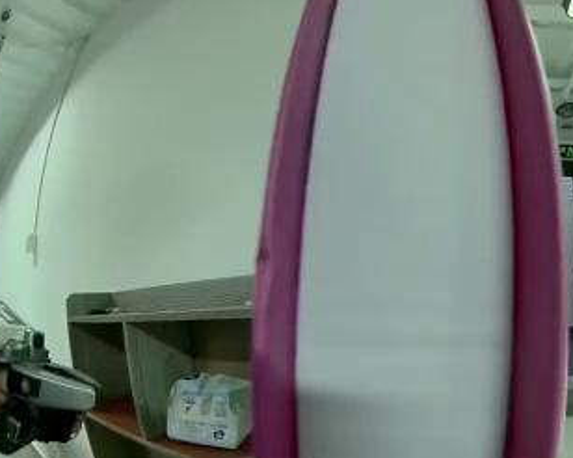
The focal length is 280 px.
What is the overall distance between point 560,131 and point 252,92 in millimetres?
2943

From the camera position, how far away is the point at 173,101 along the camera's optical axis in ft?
2.45

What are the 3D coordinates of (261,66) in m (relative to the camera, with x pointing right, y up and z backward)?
(-0.068, 0.339, -0.598)

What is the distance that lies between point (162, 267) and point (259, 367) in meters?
0.63

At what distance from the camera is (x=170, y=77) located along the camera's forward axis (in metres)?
0.81

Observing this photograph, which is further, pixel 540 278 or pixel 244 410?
pixel 244 410

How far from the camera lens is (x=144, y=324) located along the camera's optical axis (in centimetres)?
48.7

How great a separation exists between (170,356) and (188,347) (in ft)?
0.15

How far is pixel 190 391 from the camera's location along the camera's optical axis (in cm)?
44.9

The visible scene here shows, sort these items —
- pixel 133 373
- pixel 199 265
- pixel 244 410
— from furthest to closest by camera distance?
pixel 199 265, pixel 133 373, pixel 244 410

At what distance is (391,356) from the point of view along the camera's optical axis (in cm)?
4.8

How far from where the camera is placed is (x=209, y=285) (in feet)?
1.72

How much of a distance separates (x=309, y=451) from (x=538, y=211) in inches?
2.73

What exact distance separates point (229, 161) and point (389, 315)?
55.9 centimetres

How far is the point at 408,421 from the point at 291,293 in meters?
0.04

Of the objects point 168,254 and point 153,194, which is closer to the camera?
point 168,254

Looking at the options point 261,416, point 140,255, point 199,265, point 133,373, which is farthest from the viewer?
point 140,255

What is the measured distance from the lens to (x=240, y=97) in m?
0.60

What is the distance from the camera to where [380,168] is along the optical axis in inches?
2.34

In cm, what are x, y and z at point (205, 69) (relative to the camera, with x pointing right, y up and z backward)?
(-21.3, 38.7, -70.4)

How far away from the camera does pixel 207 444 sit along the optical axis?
1.224 ft

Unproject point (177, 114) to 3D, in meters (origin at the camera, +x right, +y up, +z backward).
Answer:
(-0.272, 0.278, -0.716)

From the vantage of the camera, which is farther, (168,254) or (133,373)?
(168,254)
